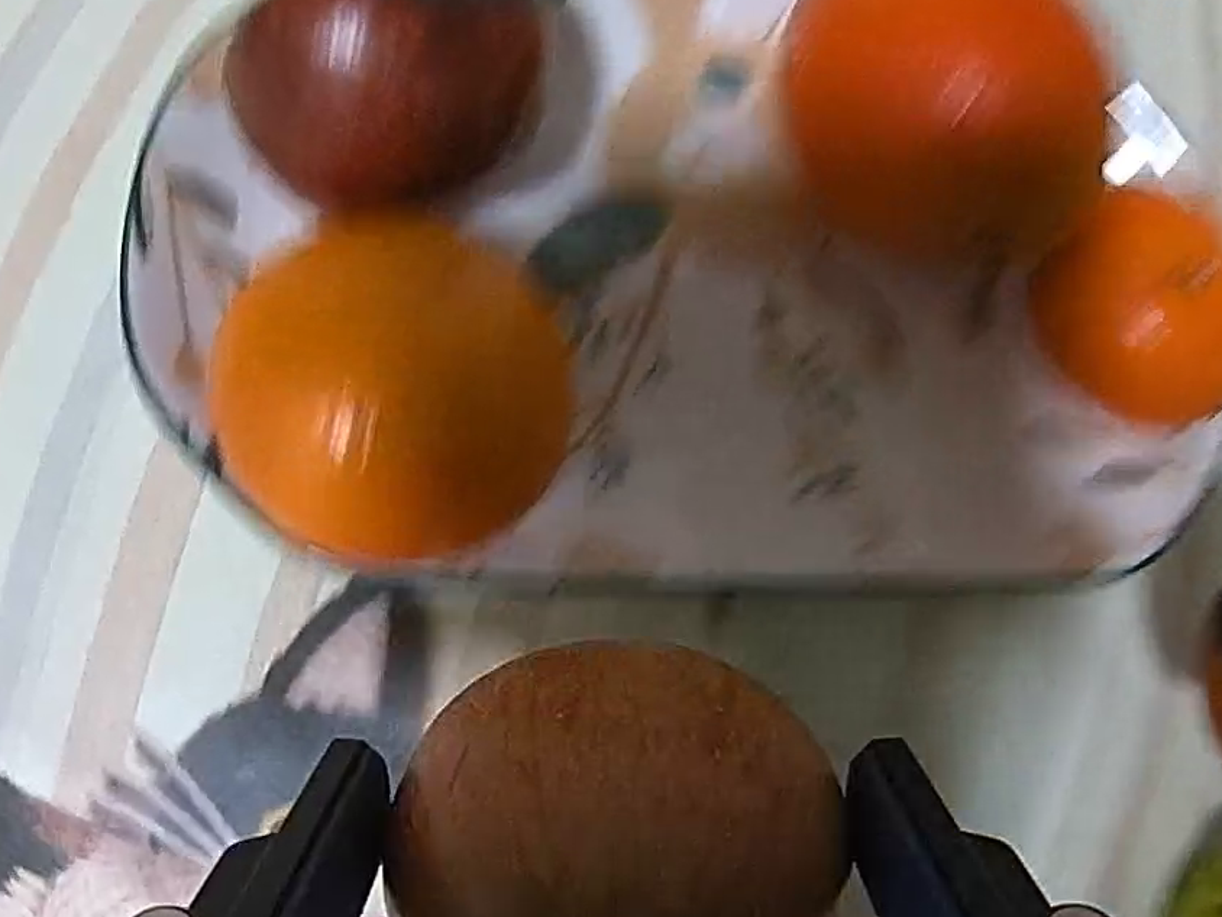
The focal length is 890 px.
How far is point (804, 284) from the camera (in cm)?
19.8
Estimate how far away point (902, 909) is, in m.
0.089
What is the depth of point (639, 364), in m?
0.190
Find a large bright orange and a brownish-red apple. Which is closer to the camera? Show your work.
Large bright orange: pixel (393, 375), depth ~ 12.7 cm
Brownish-red apple: pixel (618, 833), depth ~ 8.9 cm
Compare the depths: 8.9 < 12.7
Answer: brownish-red apple
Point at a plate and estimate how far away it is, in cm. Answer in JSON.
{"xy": [795, 407], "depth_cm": 19.4}
